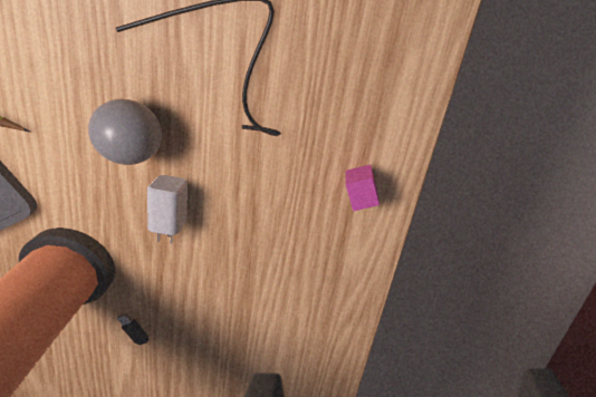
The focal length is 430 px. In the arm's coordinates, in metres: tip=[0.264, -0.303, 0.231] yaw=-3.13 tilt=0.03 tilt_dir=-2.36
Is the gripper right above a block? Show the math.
Block: at (362, 187)
Where the gripper would land: (363, 101)
Error right in the image ~ -0.003 m
Error up in the image ~ -0.072 m
Image right, in the arm's axes = (cos(yaw), sin(yaw)) = (cos(-3.13), sin(-3.13)) = (-1.000, -0.012)
Image up, in the arm's axes = (-sin(yaw), cos(yaw)) = (0.012, -1.000)
Move = error right * image right + error up * image up = -0.003 * (-1.000, -0.012) + (-0.072) * (0.012, -1.000) = (0.002, 0.072) m
Goal = tip + move = (0.264, -0.303) + (0.002, 0.072) = (0.266, -0.231) m
Distance to move = sqrt(0.002**2 + 0.072**2) = 0.072 m
Lined up (within 0.02 m)? 0.072 >= 0.02, so no
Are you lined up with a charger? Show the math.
Charger: at (167, 205)
Where the gripper would land: (363, 101)
Error right in the image ~ -0.185 m
Error up in the image ~ -0.085 m
Image right, in the arm's axes = (cos(yaw), sin(yaw)) = (cos(-3.13), sin(-3.13)) = (-1.000, -0.012)
Image up, in the arm's axes = (-sin(yaw), cos(yaw)) = (0.012, -1.000)
Move = error right * image right + error up * image up = -0.185 * (-1.000, -0.012) + (-0.085) * (0.012, -1.000) = (0.184, 0.087) m
Goal = tip + move = (0.264, -0.303) + (0.184, 0.087) = (0.448, -0.216) m
Distance to move = sqrt(0.184**2 + 0.087**2) = 0.204 m
Lined up (within 0.02 m)? 0.204 >= 0.02, so no
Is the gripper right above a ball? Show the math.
Ball: at (124, 132)
Where the gripper would land: (363, 101)
Error right in the image ~ -0.196 m
Error up in the image ~ -0.008 m
Image right, in the arm's axes = (cos(yaw), sin(yaw)) = (cos(-3.13), sin(-3.13)) = (-1.000, -0.012)
Image up, in the arm's axes = (-sin(yaw), cos(yaw)) = (0.012, -1.000)
Move = error right * image right + error up * image up = -0.196 * (-1.000, -0.012) + (-0.008) * (0.012, -1.000) = (0.196, 0.010) m
Goal = tip + move = (0.264, -0.303) + (0.196, 0.010) = (0.460, -0.293) m
Distance to move = sqrt(0.196**2 + 0.010**2) = 0.196 m
Lined up (within 0.02 m)? 0.196 >= 0.02, so no
